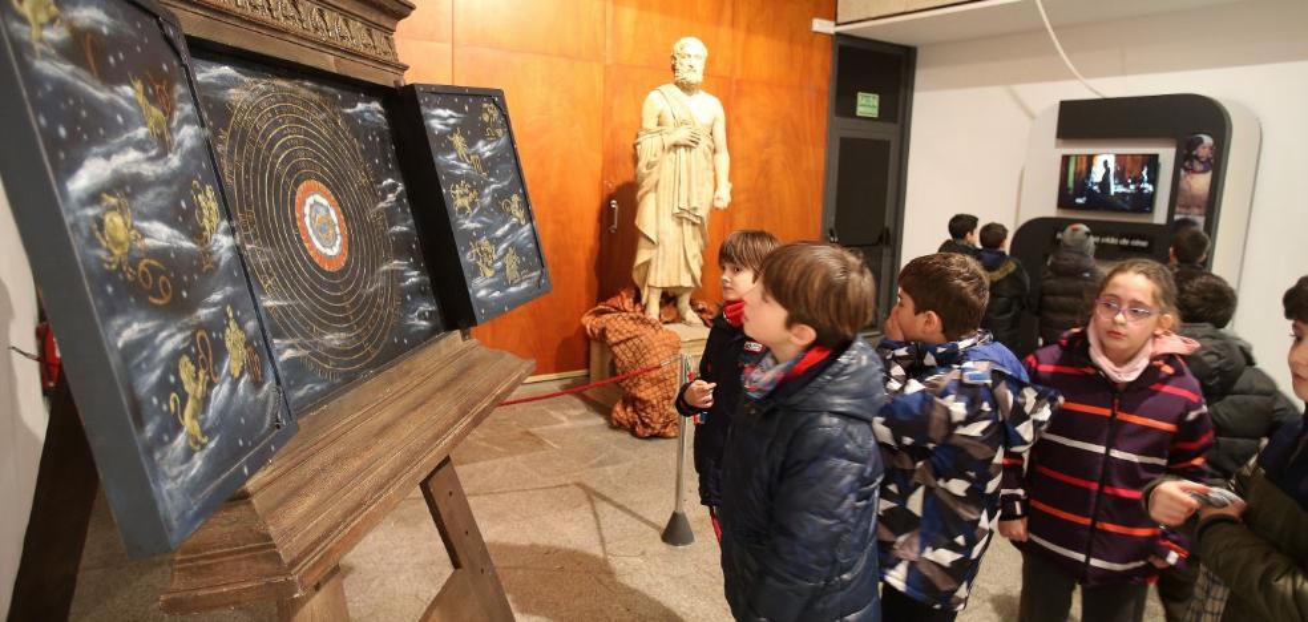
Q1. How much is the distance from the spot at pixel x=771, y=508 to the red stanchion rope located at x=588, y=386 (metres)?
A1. 2.55 m.

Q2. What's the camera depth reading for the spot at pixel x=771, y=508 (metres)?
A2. 2.11 m.

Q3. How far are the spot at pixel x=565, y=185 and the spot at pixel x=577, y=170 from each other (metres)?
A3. 0.15 m.

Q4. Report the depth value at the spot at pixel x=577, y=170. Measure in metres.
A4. 6.54 m.

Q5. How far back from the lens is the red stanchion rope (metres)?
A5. 4.59 m.

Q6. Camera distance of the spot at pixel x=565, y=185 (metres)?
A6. 6.49 m.

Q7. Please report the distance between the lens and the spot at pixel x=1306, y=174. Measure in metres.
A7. 5.92 m.

